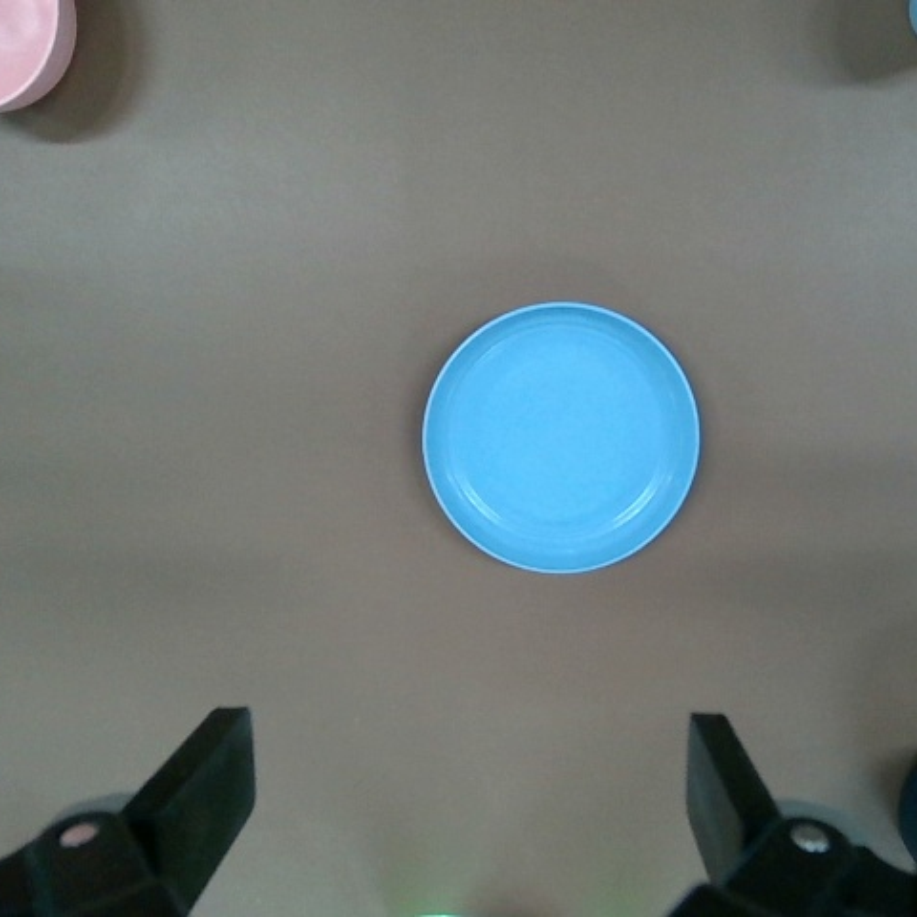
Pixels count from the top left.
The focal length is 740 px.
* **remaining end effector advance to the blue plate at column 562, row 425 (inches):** 15
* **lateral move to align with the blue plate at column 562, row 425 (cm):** 4 to the right
